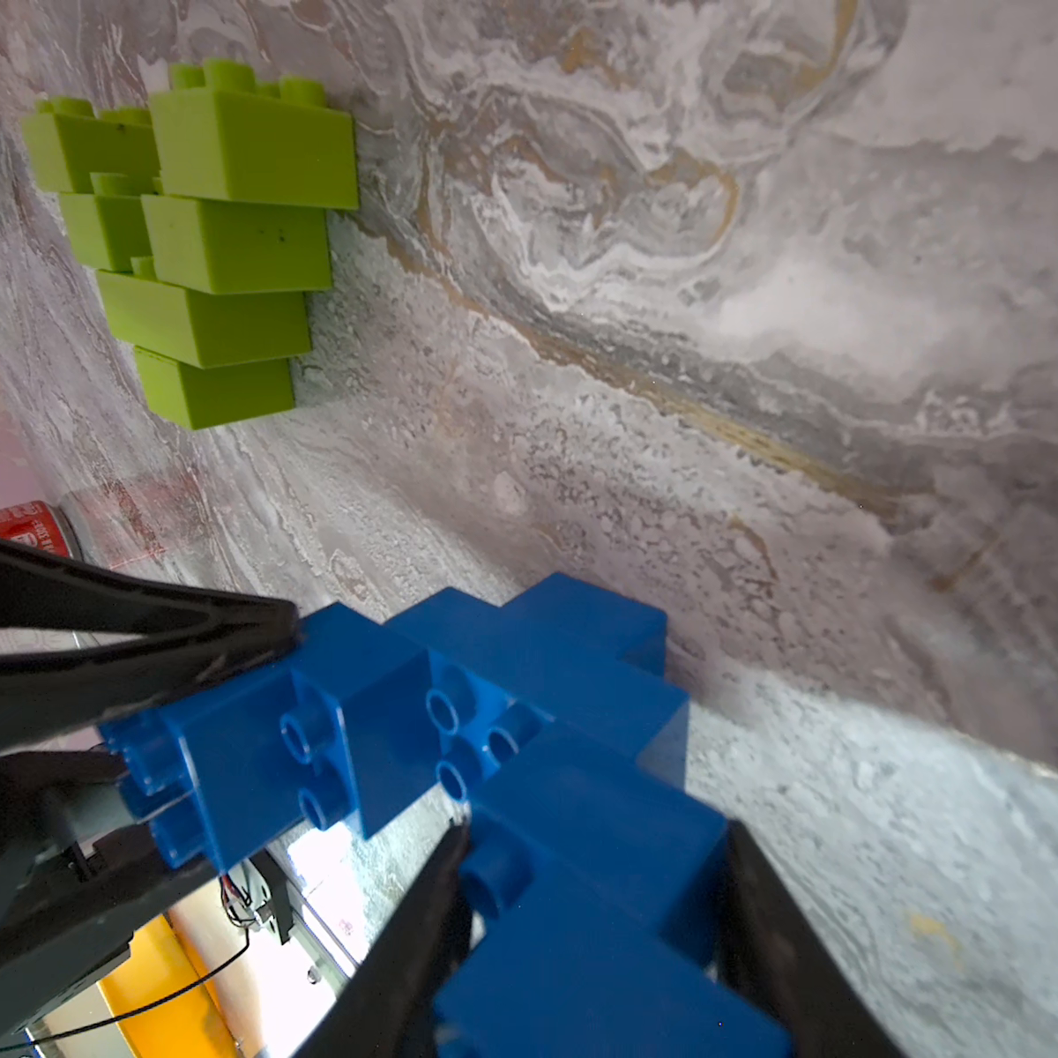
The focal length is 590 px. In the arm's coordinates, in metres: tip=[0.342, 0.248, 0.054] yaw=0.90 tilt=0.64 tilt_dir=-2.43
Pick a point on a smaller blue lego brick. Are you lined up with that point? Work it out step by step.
Smaller blue lego brick: at (571, 809)
Going straight down, the gripper lands at: (711, 709)
Error right in the picture ≈ 0.001 m
Error up in the picture ≈ 0.015 m, ignoring height (the point only appears below the landing spot because of the viewpoint)
Picture right, in the arm's axes = (cos(yaw), sin(yaw)) = (cos(0.90), sin(0.90)) = (0.622, 0.783)
Picture up, in the arm's axes = (-sin(yaw), cos(yaw)) = (-0.783, 0.622)
Move = error right × picture right + error up × picture up = 0.001 × (0.622, 0.783) + 0.015 × (-0.783, 0.622) = (-0.011, 0.010) m
Target = tip + move = (0.342, 0.248) + (-0.011, 0.010) = (0.331, 0.258) m
Length of the move = √((-0.011)² + 0.010²) = 0.015 m
Lined up (within 0.02 m)? 0.015 < 0.02, so yes
